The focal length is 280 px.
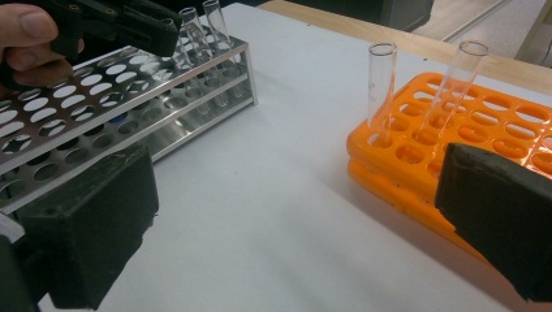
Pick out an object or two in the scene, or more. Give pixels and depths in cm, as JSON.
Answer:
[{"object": "orange rack", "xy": [422, 161], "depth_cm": 18.5}]

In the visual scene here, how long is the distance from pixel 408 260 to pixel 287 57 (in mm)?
304

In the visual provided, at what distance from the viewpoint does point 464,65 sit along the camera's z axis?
0.15m

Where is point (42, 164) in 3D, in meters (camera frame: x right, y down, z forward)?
(-0.187, 0.007, 0.225)

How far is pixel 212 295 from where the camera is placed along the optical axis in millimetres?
185

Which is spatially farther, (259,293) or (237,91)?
(237,91)

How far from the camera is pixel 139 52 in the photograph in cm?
28.2

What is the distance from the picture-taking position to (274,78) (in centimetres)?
36.2

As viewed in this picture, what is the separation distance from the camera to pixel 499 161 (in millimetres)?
70

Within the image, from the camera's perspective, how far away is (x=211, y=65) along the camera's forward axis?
263 millimetres

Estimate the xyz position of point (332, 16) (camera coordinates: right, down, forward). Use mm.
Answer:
(107, -264, 532)

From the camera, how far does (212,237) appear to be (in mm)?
215

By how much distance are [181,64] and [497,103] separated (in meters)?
0.27

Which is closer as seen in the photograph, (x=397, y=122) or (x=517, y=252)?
(x=517, y=252)

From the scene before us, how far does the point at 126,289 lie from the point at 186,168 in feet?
0.36

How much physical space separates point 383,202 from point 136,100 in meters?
0.21

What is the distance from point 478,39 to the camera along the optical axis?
5.772ft

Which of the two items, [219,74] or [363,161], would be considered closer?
[363,161]
